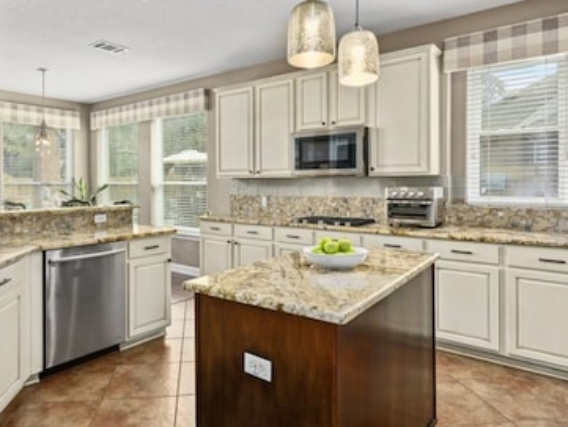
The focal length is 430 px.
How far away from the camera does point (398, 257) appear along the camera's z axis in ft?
7.45

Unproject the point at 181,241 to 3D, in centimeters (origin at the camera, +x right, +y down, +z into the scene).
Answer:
(-143, 38, 579)

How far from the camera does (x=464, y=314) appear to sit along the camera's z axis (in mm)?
3277

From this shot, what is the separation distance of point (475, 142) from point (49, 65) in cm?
449

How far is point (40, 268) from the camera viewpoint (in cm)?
260

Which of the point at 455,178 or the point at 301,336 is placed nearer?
the point at 301,336

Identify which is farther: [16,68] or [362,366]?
[16,68]

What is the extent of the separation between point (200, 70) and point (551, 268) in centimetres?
401

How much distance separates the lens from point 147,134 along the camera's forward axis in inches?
239

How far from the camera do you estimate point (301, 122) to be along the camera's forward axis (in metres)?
4.18

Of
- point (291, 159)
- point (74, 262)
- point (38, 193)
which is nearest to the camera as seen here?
point (74, 262)

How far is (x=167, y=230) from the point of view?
11.3 feet

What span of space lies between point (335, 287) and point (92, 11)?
2971mm

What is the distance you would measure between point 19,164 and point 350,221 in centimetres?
502

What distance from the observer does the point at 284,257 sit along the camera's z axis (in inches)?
87.4

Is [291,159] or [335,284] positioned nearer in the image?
[335,284]

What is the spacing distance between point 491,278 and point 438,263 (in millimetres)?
348

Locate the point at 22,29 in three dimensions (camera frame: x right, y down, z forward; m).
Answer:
(-2.33, -1.64, 3.46)

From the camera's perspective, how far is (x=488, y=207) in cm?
364

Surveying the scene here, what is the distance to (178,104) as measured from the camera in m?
5.56

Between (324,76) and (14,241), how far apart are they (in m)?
2.94

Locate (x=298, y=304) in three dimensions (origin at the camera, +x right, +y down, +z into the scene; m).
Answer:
(0.04, 0.29, 1.44)

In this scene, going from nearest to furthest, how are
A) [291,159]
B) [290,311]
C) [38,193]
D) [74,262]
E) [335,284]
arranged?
[290,311], [335,284], [74,262], [291,159], [38,193]
